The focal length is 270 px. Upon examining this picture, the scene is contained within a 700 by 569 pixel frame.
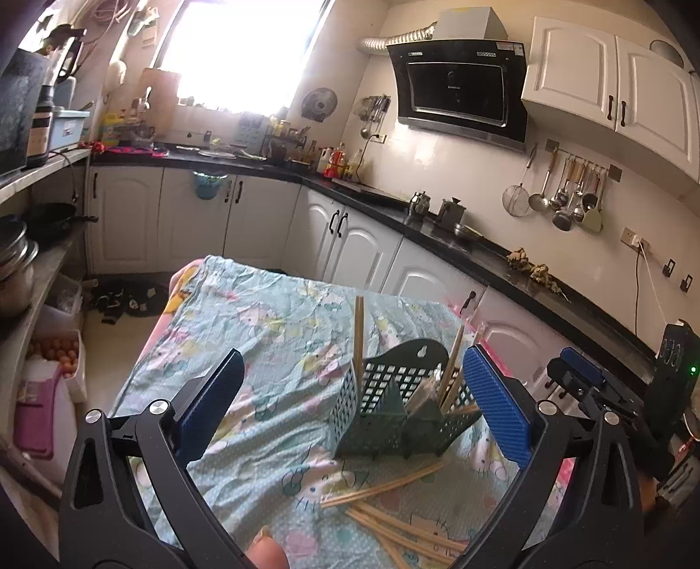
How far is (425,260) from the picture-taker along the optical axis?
3.147 ft

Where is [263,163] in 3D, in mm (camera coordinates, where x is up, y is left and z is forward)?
(760, 568, 1593)

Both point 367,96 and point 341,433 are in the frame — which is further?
point 367,96

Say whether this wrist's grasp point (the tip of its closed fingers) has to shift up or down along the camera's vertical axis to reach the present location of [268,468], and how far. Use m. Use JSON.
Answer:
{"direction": "down", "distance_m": 0.187}

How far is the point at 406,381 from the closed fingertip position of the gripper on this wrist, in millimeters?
243

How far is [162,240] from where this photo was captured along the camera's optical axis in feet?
3.846

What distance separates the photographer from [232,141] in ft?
5.224

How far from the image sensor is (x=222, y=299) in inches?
20.08

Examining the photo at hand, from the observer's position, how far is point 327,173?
1.790 m

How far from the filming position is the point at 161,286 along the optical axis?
1.250 metres

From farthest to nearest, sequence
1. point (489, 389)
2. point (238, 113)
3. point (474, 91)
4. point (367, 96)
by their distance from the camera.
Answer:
1. point (367, 96)
2. point (238, 113)
3. point (474, 91)
4. point (489, 389)

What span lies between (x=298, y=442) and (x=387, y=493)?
0.436 feet

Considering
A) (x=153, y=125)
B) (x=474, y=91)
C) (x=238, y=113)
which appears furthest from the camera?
(x=238, y=113)

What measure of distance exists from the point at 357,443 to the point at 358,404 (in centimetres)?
7.9

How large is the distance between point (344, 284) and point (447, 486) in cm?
108.7

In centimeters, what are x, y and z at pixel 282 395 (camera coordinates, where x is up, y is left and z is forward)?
(-16.7, 9.6, 35.2)

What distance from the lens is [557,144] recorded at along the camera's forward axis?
3.022ft

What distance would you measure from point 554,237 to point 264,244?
1621mm

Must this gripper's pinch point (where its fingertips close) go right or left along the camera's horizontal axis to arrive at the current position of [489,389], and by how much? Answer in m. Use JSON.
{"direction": "right", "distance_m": 0.057}

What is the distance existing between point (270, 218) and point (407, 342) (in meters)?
1.411

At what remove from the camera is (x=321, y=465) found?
0.888 ft

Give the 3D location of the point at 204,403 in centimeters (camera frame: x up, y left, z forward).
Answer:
(-4.2, 5.0, 7.5)

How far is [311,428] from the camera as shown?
32.2 cm

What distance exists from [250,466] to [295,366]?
19.6 cm

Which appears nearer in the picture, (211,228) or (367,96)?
(211,228)

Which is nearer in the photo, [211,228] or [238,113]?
[211,228]

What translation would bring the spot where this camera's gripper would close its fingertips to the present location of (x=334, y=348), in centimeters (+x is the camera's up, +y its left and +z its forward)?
(-9.5, 2.9, 36.2)
